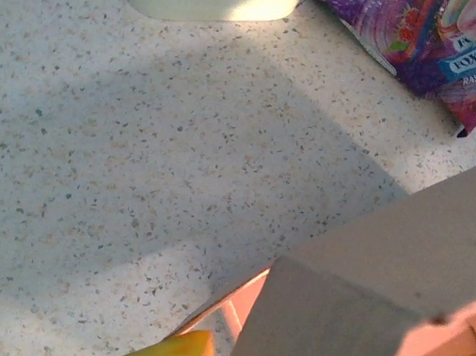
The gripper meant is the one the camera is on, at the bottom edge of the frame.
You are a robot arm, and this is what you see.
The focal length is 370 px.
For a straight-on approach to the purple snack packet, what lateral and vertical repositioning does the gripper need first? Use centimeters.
right: 14.3 cm / up: 6.4 cm
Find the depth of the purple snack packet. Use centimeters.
24.3 cm
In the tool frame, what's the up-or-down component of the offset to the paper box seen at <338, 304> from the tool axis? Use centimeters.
up: 3.5 cm
